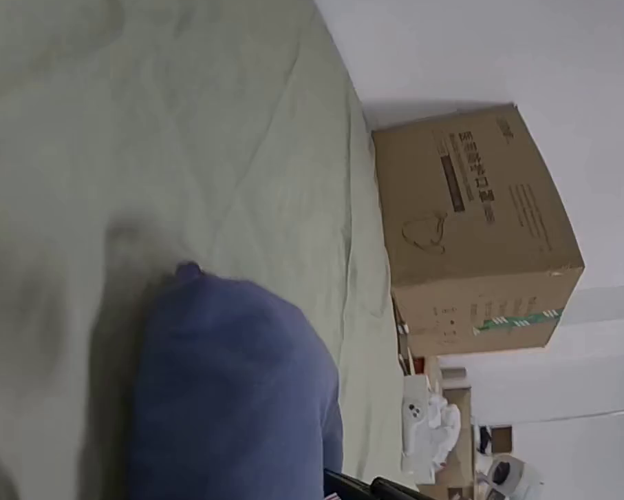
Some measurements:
I'm trying to figure out if pixel (358, 492) or pixel (273, 93) is closer to the camera. Which? Tell me briefly.
Answer:
Pixel (358, 492) is closest.
I'd like the distance from the camera to pixel (146, 222). Tell me briefly.
Answer:
Pixel (146, 222) sits about 166mm away.
Pixel (268, 263) — depth? Tell me briefly.
Answer:
281mm, roughly.
Give the depth of pixel (25, 253) relative to the camera. Tell me briefly.
Answer:
103mm.
